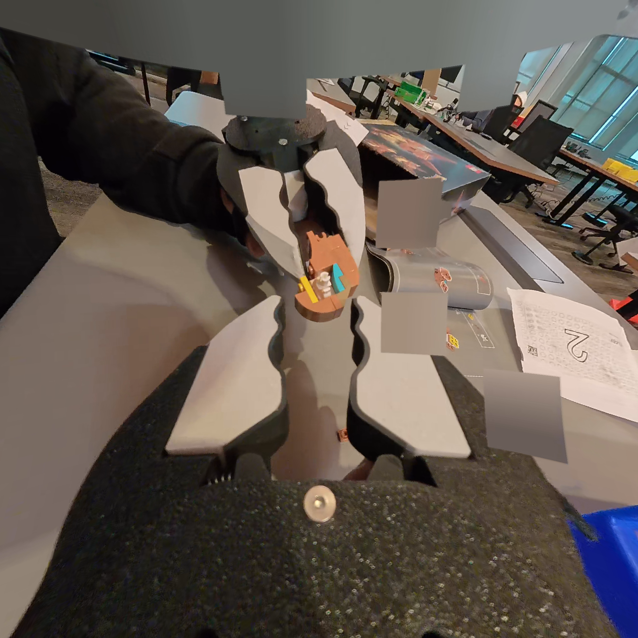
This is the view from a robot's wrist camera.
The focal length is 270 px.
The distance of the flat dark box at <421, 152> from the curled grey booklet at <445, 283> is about 33.5 centimeters.
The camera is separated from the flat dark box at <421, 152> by 48.9 centimeters.
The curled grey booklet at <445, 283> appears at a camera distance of 29.0 centimeters.
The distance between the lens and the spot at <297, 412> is 19.0 centimeters.
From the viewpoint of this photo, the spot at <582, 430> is 25.3 centimeters away.
